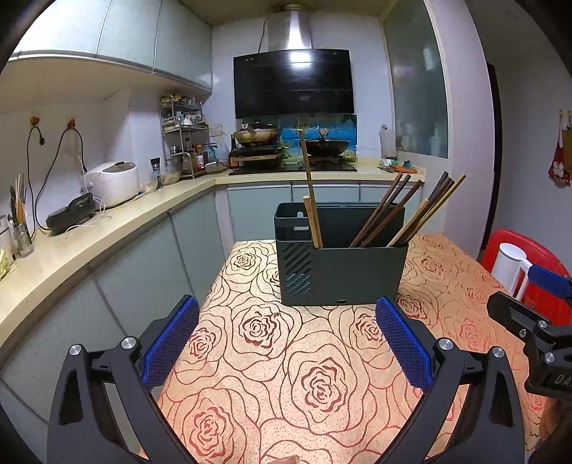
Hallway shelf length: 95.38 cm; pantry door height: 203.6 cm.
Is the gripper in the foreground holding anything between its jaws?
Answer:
No, nothing.
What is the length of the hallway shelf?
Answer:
The hallway shelf is 95.38 cm long.
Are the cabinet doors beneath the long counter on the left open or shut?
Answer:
The cabinet doors under the counter are shut.
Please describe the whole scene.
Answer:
This is a kitchen with pale counters, grey-blue cabinets and a table covered in a rose pattern. A dark rectangular container holding several long sticks sits on the table, and pans rest on the stove area at the back under a dark range hood. Black gripper jaws with blue pads reach in from the bottom, and part of another gripper shows on the right.
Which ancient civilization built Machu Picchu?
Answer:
Machu Picchu was built by the Inca civilization.
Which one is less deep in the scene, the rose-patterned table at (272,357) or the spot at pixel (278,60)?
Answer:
The rose-patterned table at (272,357)
